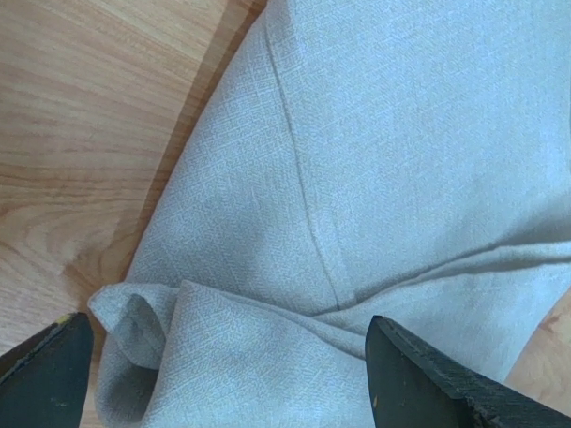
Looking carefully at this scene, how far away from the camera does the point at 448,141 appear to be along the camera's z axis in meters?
0.27

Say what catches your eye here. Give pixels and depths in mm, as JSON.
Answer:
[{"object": "large beige woven napkin", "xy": [412, 164], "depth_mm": 261}]

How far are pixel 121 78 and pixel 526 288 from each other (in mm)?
241

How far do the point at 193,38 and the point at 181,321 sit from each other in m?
0.09

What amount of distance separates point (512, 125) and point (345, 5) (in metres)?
0.12

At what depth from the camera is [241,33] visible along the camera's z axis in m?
0.20

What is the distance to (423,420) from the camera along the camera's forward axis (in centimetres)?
10.5

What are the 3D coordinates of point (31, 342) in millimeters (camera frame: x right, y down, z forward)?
(-51, 26, 116)

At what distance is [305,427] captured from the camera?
22.6cm

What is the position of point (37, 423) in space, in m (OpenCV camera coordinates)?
(-0.044, 0.037, 0.102)

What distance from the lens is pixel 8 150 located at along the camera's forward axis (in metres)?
0.16

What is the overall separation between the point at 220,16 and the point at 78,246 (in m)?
0.08

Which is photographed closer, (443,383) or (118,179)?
(443,383)

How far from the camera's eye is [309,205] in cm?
22.8

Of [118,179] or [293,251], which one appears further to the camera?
[293,251]

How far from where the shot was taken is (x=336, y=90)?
226 mm

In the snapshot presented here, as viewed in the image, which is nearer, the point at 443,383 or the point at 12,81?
the point at 443,383

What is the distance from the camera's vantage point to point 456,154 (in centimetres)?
27.8
